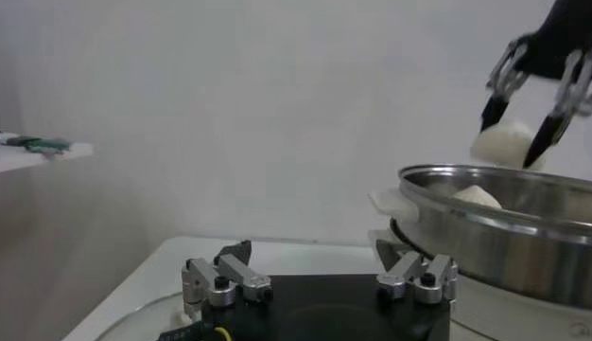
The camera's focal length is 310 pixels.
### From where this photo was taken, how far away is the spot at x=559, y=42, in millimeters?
Roughly 295 millimeters

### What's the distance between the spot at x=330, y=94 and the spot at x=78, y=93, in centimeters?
Roughly 53.0 centimeters

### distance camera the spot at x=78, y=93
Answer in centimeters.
Roughly 65.5 centimeters

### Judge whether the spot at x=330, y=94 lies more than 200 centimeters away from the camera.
No

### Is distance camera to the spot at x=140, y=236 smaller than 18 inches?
No

